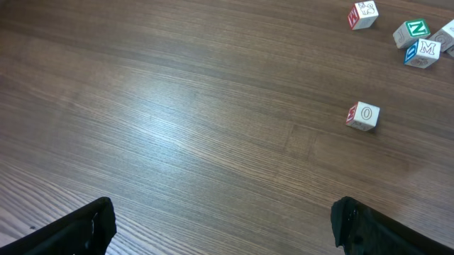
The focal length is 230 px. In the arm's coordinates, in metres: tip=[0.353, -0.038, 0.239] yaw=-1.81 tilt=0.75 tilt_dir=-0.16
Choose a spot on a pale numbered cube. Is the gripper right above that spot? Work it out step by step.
Pale numbered cube: at (423, 52)
Spot straight below the gripper: (239, 201)
Gap right in the image ≈ 0.286 m
Gap up in the image ≈ 0.223 m
Image right, in the arm's axes = (cos(yaw), sin(yaw)) = (cos(-1.81), sin(-1.81)) = (-0.237, -0.972)
Image up, in the arm's axes = (-sin(yaw), cos(yaw)) = (0.972, -0.237)
Move = gap right × image right + gap up × image up = 0.286 × (-0.237, -0.972) + 0.223 × (0.972, -0.237) = (0.149, -0.331) m
Target = tip + move = (0.353, -0.038) + (0.149, -0.331) = (0.502, -0.369) m
Distance to move = √(0.149² + (-0.331)²) = 0.363 m
Lined up (within 0.02 m)? 0.363 ≥ 0.02, so no
